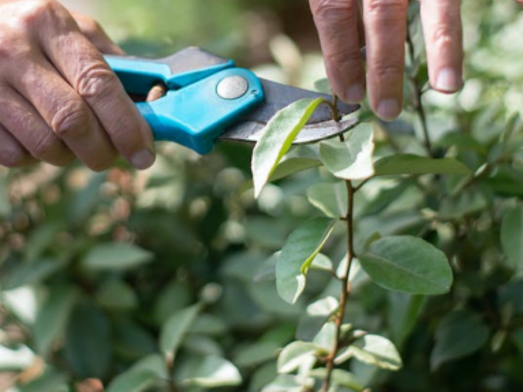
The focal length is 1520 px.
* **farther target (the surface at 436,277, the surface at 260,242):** the surface at 260,242
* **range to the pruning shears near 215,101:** 0.685 meters
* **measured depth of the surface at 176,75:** 0.709 meters
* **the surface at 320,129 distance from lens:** 0.659 meters
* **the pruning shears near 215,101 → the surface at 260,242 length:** 0.167 meters
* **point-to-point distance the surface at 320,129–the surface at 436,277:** 0.081 meters
